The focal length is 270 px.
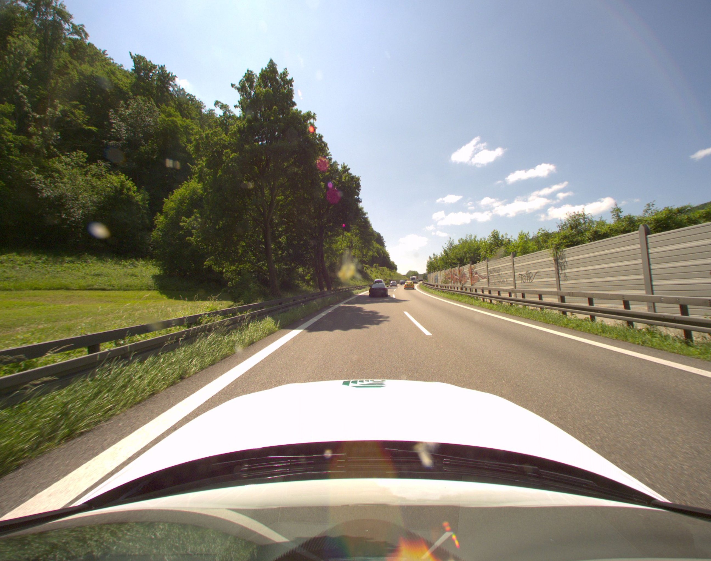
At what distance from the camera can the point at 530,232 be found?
75.7 feet

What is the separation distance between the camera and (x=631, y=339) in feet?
22.1

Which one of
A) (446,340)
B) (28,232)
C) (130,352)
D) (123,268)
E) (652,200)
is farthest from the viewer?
(28,232)

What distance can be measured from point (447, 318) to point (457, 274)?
65.6 ft

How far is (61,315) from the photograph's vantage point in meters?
14.5

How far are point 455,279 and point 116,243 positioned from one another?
43.6m

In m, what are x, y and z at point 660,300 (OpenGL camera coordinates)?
(7.53, -0.54, -6.67)

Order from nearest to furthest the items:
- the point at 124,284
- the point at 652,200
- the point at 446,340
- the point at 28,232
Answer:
the point at 446,340 → the point at 652,200 → the point at 124,284 → the point at 28,232

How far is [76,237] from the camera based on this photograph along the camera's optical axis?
36.6 metres

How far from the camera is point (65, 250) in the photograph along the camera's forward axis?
31.3 m

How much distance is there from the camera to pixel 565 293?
9.95 m

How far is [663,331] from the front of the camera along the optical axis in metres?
8.09

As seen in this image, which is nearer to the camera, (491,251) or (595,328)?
(595,328)

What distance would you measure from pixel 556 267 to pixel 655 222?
12.3 ft

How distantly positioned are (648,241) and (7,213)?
1926 inches

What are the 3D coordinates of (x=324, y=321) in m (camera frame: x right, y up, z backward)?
(-1.40, -1.64, -10.39)

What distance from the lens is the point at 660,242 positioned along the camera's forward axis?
810 cm

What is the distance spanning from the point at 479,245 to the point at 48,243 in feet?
174

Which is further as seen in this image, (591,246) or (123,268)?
(123,268)

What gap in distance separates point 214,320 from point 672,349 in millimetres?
10404

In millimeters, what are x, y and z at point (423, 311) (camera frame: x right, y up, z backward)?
(3205, -1661, -13544)

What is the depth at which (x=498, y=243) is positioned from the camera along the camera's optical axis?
2577cm

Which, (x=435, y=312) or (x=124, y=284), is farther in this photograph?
(x=124, y=284)
